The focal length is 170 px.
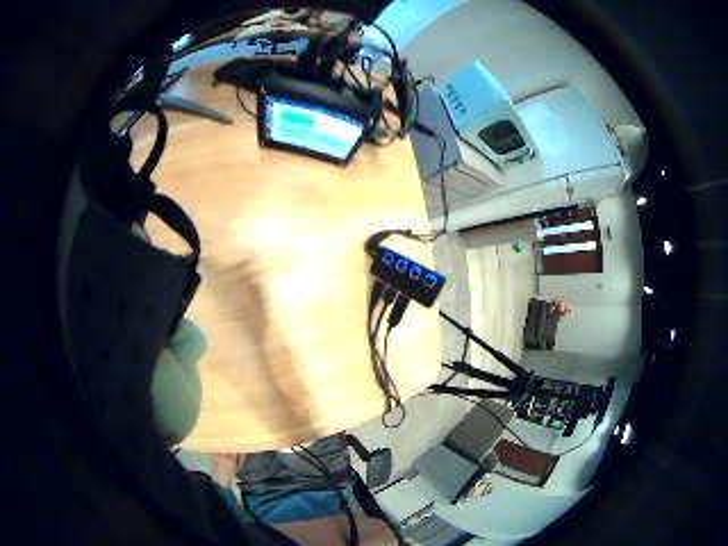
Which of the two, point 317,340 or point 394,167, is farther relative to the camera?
point 394,167

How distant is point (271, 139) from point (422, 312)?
340mm

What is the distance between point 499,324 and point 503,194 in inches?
65.16

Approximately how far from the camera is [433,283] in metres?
0.176

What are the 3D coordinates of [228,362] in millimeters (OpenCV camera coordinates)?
(-167, 118, 146)

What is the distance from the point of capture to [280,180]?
0.195 m

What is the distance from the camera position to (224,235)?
16.0 centimetres

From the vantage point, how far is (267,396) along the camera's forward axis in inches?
6.29

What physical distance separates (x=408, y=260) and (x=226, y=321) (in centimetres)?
22.3

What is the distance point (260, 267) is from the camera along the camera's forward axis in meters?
0.179

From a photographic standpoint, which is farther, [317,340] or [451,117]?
[451,117]

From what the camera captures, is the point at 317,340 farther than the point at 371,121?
Yes

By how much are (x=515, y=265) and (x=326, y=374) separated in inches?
96.91

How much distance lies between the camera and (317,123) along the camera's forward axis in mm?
149

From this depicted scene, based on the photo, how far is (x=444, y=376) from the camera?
123.2 centimetres

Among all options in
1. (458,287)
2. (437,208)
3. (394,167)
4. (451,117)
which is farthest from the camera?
(458,287)

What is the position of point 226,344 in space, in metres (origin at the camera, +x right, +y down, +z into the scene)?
(-0.166, 0.095, 0.149)

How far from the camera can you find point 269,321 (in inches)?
6.98

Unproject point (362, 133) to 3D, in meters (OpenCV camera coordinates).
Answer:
(-0.007, -0.146, 0.163)

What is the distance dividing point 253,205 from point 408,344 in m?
0.299

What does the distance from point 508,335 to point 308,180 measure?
99.94 inches

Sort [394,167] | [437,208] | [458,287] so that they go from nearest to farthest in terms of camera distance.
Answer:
1. [394,167]
2. [437,208]
3. [458,287]

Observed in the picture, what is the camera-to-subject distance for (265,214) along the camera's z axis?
0.185m
